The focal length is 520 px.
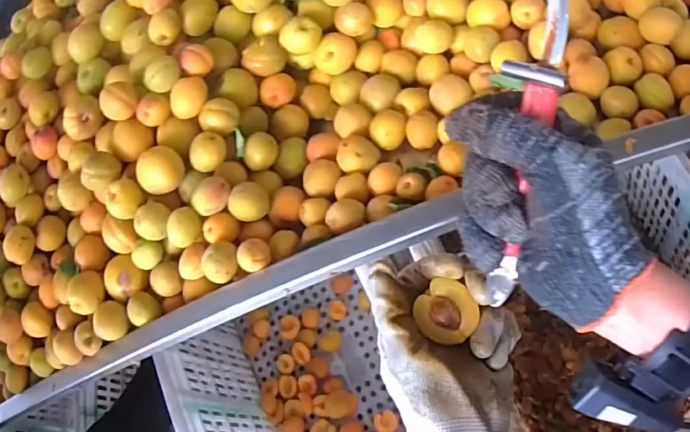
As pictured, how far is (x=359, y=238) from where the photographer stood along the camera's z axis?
0.44 meters

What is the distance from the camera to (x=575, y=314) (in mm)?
235

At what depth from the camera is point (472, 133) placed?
0.24m

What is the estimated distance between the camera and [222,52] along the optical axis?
0.54 meters

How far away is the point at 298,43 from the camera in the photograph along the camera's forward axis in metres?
0.52

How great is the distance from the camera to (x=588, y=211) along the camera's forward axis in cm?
21.6

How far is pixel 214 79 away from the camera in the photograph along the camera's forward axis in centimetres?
53.7

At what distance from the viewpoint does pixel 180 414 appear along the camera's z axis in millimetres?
664

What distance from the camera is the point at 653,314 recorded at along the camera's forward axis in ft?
0.70
